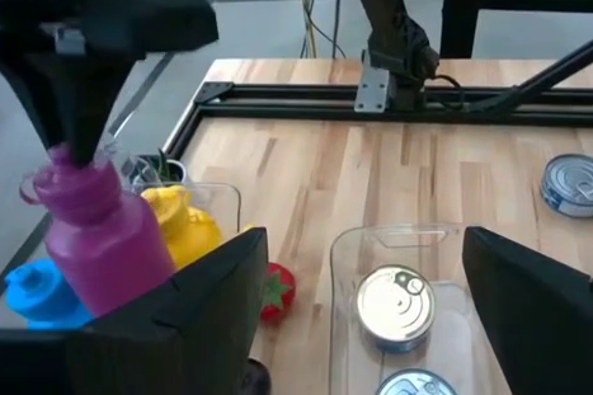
How much jaw opening does the can near column 394, row 294 require?
8.2cm
